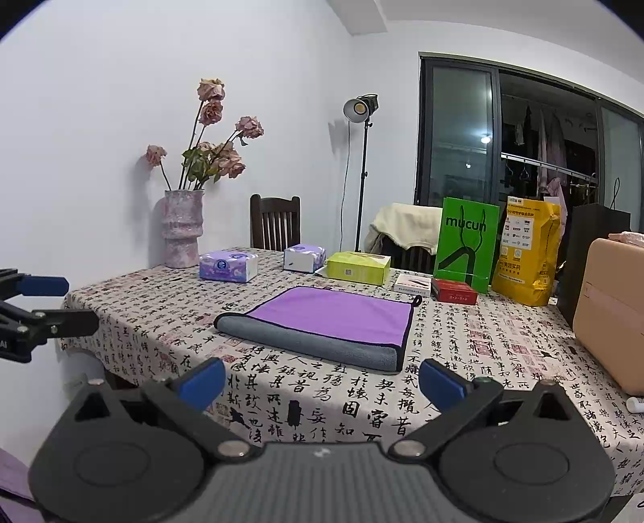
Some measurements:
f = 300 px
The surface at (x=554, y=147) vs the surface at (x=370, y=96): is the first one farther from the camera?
Yes
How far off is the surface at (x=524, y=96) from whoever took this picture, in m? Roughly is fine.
~2.2 m
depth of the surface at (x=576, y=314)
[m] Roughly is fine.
~0.5 m
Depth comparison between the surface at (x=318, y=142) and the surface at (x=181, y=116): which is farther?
The surface at (x=318, y=142)
